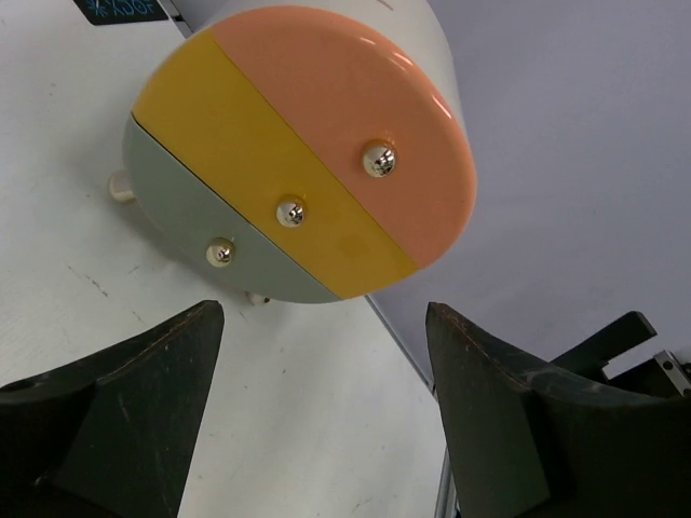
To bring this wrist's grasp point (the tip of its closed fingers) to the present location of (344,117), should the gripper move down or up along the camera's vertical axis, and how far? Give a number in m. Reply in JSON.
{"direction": "up", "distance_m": 0.101}

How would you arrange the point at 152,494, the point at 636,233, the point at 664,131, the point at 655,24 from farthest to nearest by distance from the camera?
the point at 636,233, the point at 664,131, the point at 655,24, the point at 152,494

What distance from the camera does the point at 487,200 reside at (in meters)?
0.533

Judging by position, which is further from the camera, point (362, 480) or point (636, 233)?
point (636, 233)

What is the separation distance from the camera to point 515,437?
2.86 inches

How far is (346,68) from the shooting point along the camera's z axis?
22.5 centimetres

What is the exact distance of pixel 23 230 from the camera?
0.280m

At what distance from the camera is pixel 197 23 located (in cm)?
51.7

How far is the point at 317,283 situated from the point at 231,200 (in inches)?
4.05

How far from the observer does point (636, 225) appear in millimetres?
494

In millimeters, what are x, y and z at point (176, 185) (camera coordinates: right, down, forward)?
(-113, -55, 297)

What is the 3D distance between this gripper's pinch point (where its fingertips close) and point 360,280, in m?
0.203

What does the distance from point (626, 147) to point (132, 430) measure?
53.8cm

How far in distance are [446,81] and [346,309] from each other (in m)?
0.337

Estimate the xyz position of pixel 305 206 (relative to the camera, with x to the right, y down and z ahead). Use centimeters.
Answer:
(-2.2, -3.9, 29.4)

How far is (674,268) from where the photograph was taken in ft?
1.658

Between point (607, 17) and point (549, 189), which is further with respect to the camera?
point (549, 189)

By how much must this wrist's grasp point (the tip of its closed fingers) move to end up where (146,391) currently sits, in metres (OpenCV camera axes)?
(-0.037, 0.011, -0.057)

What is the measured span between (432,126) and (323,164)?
0.070 meters

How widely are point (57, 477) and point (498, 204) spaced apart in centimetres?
53.7

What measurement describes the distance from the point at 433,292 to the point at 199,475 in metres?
0.412

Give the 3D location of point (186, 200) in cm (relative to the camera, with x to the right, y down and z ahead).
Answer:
(-11.0, -4.6, 30.7)

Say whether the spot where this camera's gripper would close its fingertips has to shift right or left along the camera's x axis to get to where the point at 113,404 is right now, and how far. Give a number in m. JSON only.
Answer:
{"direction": "left", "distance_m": 0.037}

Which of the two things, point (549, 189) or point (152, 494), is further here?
point (549, 189)

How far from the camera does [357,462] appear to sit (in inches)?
18.18

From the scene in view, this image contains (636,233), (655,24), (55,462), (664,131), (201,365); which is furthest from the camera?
(636,233)

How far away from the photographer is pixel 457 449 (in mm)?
109
